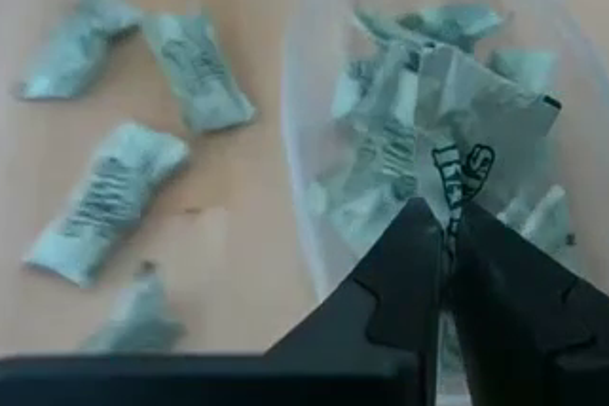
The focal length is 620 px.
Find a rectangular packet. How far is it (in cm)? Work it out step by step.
Pixel: (141, 154)
Edges: (56, 271), (157, 131)
Span in the image = sqrt((157 - 56)**2 + (271 - 131)**2) = 173 px
True span ~ 5.6 cm
Depth = focal length * true span / span in the image = 620 * 5.6 / 173 = 20.1 cm
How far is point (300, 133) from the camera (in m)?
0.23
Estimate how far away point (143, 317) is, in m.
0.18
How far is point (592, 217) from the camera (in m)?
0.21
